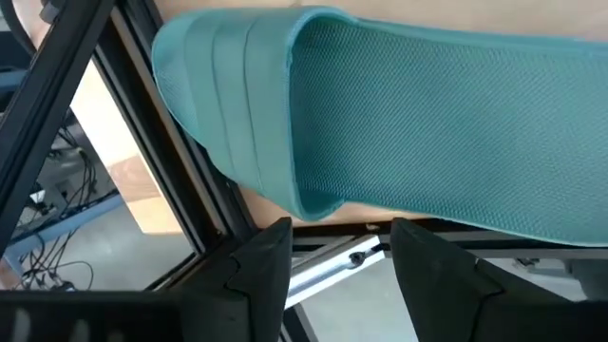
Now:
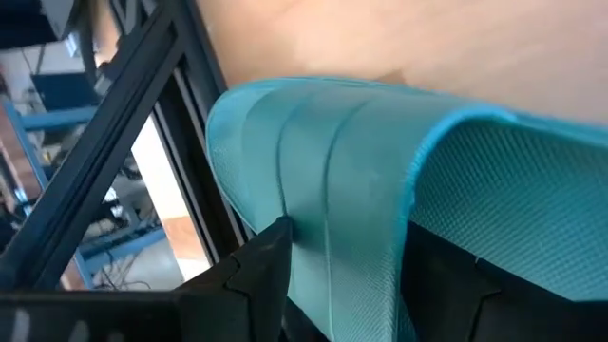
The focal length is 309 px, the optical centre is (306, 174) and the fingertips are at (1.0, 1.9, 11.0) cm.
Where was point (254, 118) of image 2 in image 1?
[192, 36]
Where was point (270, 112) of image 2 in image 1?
[204, 30]
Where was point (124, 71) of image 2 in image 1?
[64, 11]
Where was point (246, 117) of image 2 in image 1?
[185, 37]
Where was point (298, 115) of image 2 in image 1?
[225, 28]
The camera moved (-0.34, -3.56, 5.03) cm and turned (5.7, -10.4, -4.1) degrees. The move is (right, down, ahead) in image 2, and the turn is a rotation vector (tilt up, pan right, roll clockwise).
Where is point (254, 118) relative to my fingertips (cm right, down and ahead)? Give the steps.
Match in image 1: (192, 36)
Lens distortion: small
Without the rotation = (192, 36) rotated by (-5.7, 10.4, 4.1) degrees = (263, 71)
Parallax in y = 71 - 118 = -47 px
Pixels from centre = 71 - 174 = -103 px
Depth = (focal length * move down - pixels from centre * move ahead) / parallax = (309 * (-3.56) - (-103) * 5.03) / (-47) = (-1100.04 - (-518.09)) / (-47) = -581.95 / (-47) = 12.4 cm
Right of the camera = (x - centre x) * depth / focal length = (254 - 306) * 12.4 / 309 = -2.1 cm
Down from the camera = (y - centre y) * depth / focal length = (118 - 174) * 12.4 / 309 = -2.2 cm
From the fingertips = (right, down, depth) - fingertips = (-2.1, -2.2, 12.4) - (1.0, 1.9, 11.0) = (-3.1, -4.1, 1.4) cm
Is that point where the fingertips would close? no
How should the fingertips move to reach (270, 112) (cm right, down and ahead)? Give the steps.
Match in image 1: (204, 30)
Lens distortion: small
Without the rotation = (204, 30) rotated by (-5.7, 10.4, 4.1) degrees = (275, 66)
Parallax in y = 66 - 112 = -46 px
Pixels from centre = 66 - 174 = -108 px
Depth = (focal length * move down - pixels from centre * move ahead) / parallax = (309 * (-3.56) - (-108) * 5.03) / (-46) = (-1100.04 - (-543.24)) / (-46) = -556.8 / (-46) = 12.1 cm
Right of the camera = (x - centre x) * depth / focal length = (270 - 306) * 12.1 / 309 = -1.4 cm
Down from the camera = (y - centre y) * depth / focal length = (112 - 174) * 12.1 / 309 = -2.4 cm
From the fingertips = (right, down, depth) - fingertips = (-1.4, -2.4, 12.1) - (1.0, 1.9, 11.0) = (-2.4, -4.3, 1.1) cm
Is that point where the fingertips would close? no
